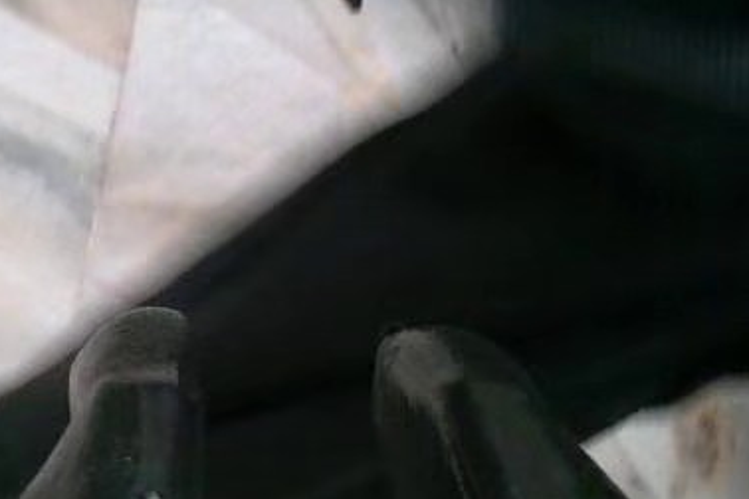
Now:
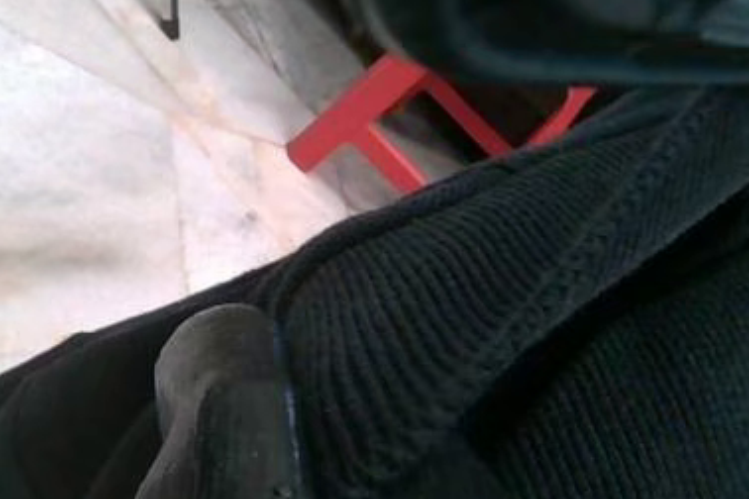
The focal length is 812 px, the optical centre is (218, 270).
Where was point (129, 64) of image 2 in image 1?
[308, 33]
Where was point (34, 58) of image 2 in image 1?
[217, 20]
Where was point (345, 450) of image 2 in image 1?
on the gripper
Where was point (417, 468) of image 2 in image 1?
on the gripper
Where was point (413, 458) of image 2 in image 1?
on the gripper
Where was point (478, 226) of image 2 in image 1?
on the gripper
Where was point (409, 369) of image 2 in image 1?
on the gripper
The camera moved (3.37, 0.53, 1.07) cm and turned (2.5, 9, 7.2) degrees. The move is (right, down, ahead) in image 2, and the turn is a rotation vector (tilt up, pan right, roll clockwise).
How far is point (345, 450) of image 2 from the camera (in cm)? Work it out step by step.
In image 1: it moves with the camera, so can't triangulate
Depth by eye: about 6.5 cm
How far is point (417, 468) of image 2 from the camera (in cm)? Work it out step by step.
In image 1: it moves with the camera, so can't triangulate
Depth by eye: about 6.4 cm
